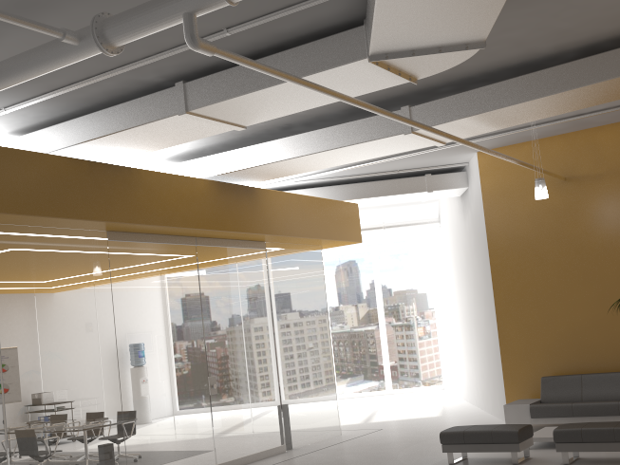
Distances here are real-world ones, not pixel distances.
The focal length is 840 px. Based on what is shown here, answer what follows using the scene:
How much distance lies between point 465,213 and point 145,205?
7.47 meters

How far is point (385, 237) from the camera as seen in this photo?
2218cm

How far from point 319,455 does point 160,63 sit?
6453mm

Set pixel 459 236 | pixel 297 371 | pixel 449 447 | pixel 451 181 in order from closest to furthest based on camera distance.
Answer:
pixel 449 447 < pixel 297 371 < pixel 451 181 < pixel 459 236

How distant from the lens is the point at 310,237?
44.1 ft

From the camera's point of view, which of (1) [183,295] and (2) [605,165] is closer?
(1) [183,295]

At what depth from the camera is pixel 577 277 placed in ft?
43.3

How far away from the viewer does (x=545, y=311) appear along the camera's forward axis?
44.1 ft

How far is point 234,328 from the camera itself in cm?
1221

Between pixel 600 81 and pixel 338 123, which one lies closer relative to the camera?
pixel 600 81

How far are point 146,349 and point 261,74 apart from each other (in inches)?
167

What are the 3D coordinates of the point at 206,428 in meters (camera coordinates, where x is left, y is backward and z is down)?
(1.41, -11.33, 2.68)

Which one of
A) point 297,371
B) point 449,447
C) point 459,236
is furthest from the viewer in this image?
point 459,236

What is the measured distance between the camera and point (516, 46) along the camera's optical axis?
884 cm

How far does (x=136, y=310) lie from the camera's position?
10.5 meters

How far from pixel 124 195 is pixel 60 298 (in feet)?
4.69

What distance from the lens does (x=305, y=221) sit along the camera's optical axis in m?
13.4

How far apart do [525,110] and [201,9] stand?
5.15 meters

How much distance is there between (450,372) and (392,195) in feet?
21.5

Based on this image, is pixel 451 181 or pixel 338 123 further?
pixel 451 181

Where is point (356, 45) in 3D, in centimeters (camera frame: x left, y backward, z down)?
(-40, -749, -164)

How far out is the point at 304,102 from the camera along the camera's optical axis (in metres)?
8.59

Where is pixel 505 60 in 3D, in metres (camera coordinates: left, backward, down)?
(-2.11, -9.28, -1.85)
